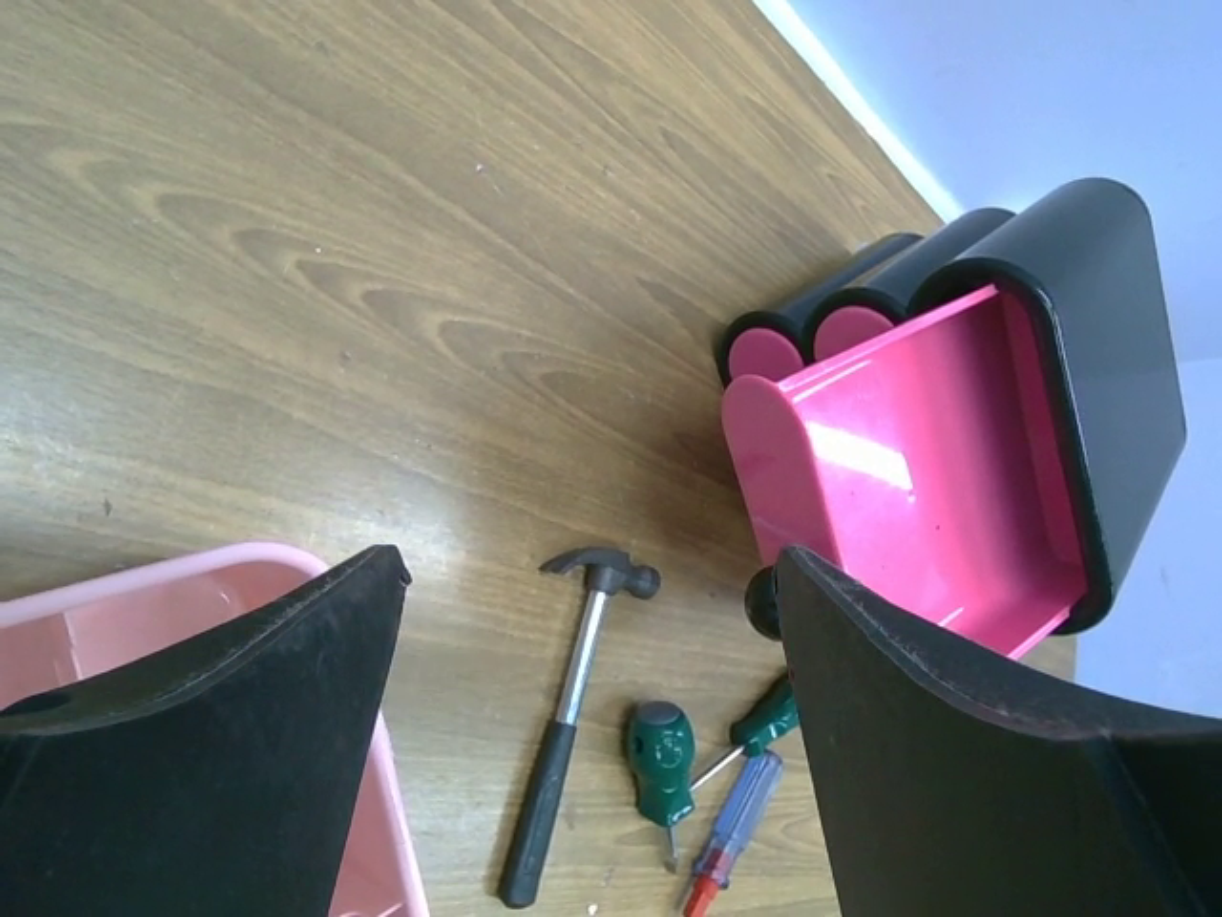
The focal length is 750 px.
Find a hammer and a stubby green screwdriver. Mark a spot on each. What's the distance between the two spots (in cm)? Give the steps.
Hammer: pixel (613, 572), depth ≈ 36.7 cm
Stubby green screwdriver: pixel (659, 726), depth ≈ 36.8 cm
Gap across the image ≈ 8.0 cm
Depth gap = 36.8 - 36.7 = 0.1 cm
Distance = √(gap across the image² + depth gap²) = √(8.0² + 0.1²) = 8.0 cm
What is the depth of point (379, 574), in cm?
13.7
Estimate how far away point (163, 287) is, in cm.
25.7
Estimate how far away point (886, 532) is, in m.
0.34
